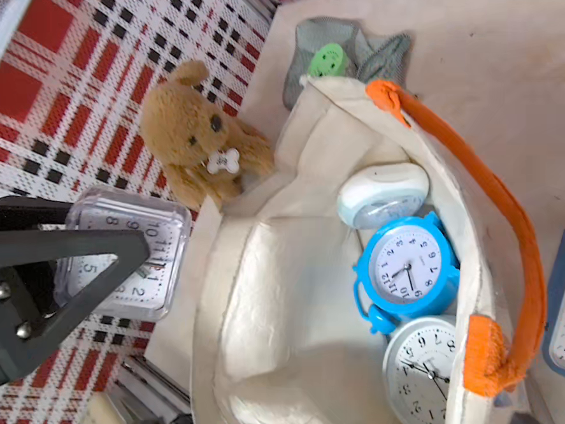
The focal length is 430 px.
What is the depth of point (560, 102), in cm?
47.3
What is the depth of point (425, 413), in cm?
40.7
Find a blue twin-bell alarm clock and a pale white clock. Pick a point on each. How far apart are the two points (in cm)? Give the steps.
Blue twin-bell alarm clock: at (406, 268), depth ≈ 47.8 cm
Pale white clock: at (383, 194), depth ≈ 46.6 cm
Gap in the image plane ≈ 8.2 cm
Depth gap = 47.8 − 46.6 = 1.2 cm
Straight-line distance = √(gap in the image plane² + depth gap²) = √(8.2² + 1.2²) = 8.3 cm
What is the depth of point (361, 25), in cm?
72.4
